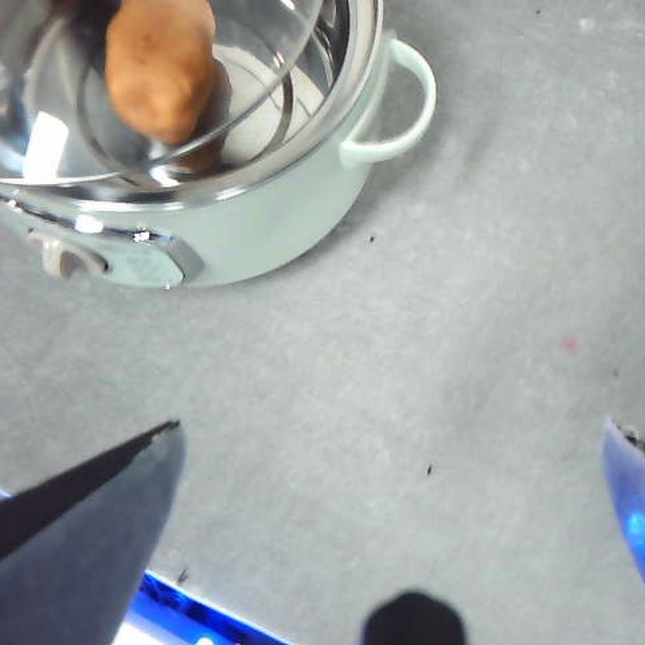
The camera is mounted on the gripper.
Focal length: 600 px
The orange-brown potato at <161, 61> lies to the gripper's left.
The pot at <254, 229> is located 0.22 m from the end effector's fingertips.
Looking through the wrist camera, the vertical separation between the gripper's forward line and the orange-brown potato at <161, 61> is 0.08 m up.
